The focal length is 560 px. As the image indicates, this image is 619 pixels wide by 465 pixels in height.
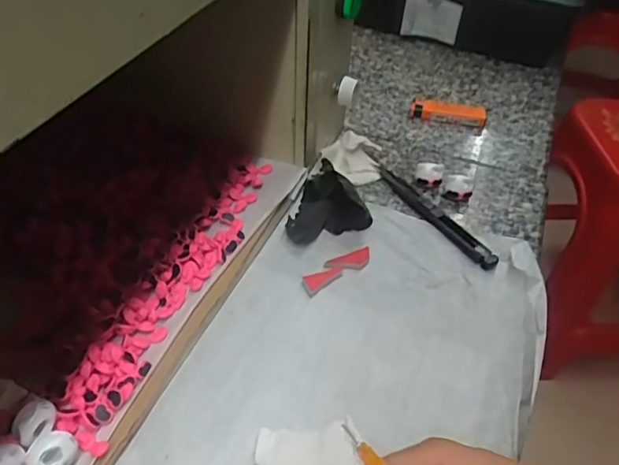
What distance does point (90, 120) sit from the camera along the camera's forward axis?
489 mm

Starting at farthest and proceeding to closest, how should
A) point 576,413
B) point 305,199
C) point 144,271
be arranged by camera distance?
point 576,413
point 305,199
point 144,271

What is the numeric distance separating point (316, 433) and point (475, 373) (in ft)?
0.380

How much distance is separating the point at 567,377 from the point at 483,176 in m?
0.919

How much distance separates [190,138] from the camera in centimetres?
49.7

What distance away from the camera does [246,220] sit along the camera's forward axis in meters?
0.437

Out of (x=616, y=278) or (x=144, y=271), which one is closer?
(x=144, y=271)

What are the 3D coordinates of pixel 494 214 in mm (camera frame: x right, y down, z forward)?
(162, -16, 495)

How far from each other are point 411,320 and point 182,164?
0.234 meters

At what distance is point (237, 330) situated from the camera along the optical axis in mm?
385

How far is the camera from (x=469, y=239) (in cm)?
46.1

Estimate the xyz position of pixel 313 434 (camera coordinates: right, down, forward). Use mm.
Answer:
(2, 120, 336)

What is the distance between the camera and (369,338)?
0.384 m

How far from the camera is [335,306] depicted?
402mm

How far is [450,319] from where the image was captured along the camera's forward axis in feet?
1.320

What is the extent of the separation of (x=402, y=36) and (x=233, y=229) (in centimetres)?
42.1

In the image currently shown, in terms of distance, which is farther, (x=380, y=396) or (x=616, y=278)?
(x=616, y=278)

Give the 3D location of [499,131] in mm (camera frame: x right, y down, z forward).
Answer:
(202, -108, 600)

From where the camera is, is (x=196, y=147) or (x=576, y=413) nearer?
(x=196, y=147)

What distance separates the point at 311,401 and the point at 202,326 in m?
0.091

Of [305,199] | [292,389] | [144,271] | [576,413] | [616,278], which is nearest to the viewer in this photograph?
[292,389]

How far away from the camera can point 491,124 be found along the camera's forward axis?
23.83 inches

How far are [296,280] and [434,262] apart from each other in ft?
0.365
